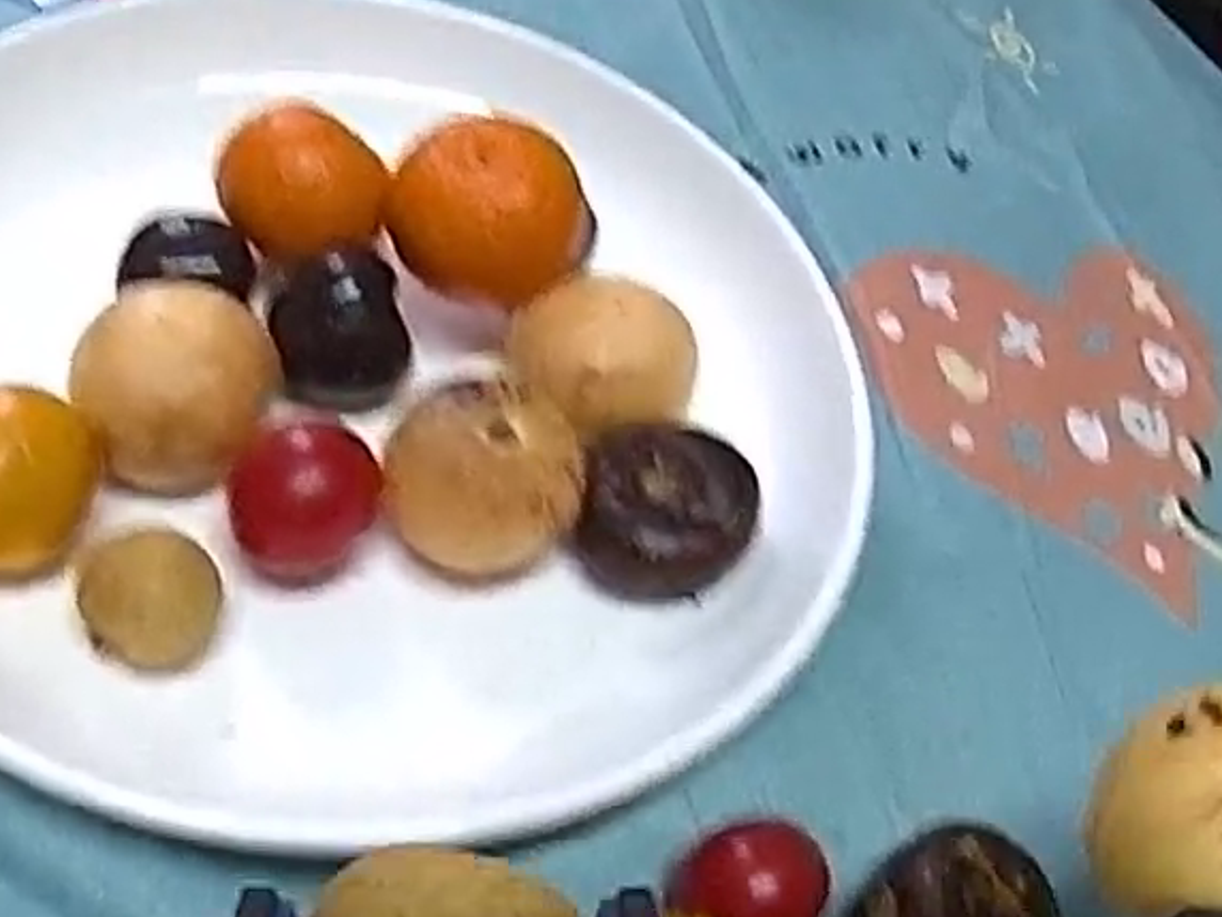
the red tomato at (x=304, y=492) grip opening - 28 mm
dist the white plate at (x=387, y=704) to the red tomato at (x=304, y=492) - 46 mm
